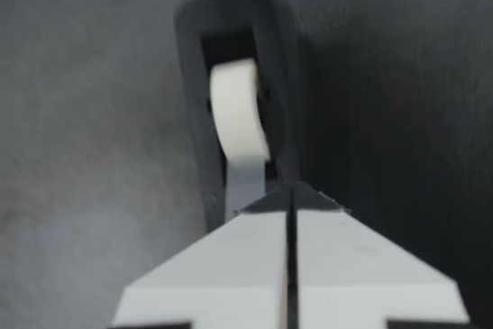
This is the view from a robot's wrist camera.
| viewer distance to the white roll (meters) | 0.270 |
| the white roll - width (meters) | 0.020 |
